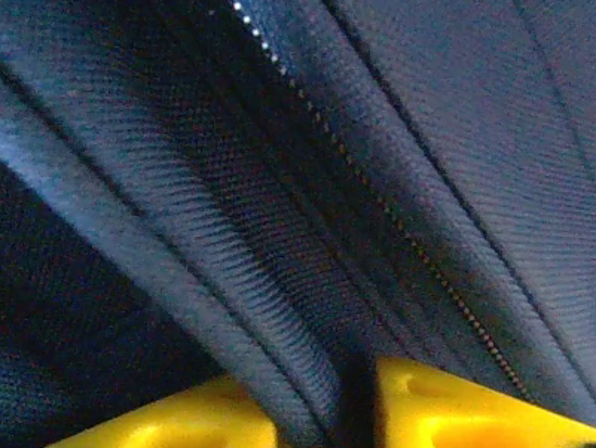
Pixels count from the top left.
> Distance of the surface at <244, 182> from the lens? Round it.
About 8 centimeters.
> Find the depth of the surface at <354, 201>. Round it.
About 8 centimeters.
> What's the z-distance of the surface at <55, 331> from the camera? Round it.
About 9 centimeters.
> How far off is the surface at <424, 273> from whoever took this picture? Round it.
About 9 centimeters.
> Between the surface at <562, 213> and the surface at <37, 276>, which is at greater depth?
The surface at <562, 213>.
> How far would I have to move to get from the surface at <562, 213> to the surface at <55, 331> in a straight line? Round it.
About 9 centimeters.
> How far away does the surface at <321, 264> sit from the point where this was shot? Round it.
About 9 centimeters.
